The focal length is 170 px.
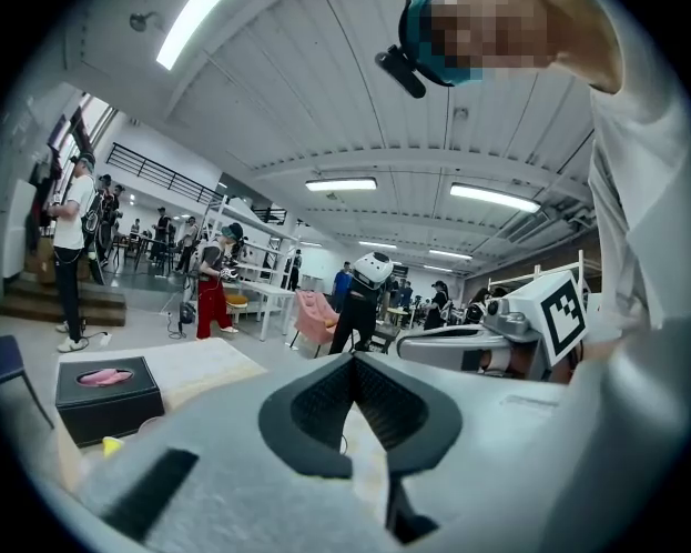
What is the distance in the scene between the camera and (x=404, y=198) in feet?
9.637

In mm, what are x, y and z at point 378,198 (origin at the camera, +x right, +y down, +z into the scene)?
(674, -1589, 3180)

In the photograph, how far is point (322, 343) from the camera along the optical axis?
6.977 ft

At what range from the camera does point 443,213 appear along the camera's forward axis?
10.142ft

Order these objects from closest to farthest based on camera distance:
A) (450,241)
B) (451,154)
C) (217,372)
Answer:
1. (217,372)
2. (451,154)
3. (450,241)

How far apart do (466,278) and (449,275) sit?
52.2 centimetres

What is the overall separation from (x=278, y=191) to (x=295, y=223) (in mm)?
918

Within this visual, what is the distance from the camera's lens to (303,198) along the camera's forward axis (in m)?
3.828

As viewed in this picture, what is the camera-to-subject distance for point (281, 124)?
1.635 metres

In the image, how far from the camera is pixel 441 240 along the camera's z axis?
4.112 meters

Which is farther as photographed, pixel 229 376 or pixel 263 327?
pixel 263 327

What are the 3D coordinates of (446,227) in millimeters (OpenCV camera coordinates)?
(2194, -1072, 3246)

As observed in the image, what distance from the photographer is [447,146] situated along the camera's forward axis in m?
1.456

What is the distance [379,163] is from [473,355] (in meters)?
2.345

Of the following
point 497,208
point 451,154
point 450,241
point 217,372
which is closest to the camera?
point 217,372

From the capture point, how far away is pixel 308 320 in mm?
2195

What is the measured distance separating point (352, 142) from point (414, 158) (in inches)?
32.58

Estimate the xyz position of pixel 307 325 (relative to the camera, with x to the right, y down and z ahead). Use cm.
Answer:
(-51.1, 67.1, 220.3)

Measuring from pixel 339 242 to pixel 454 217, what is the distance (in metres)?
2.927

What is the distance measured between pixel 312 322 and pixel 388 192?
8.600 ft

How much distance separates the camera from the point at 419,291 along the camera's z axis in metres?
4.636

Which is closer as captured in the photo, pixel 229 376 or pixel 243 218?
pixel 229 376

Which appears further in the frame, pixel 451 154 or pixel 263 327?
pixel 263 327
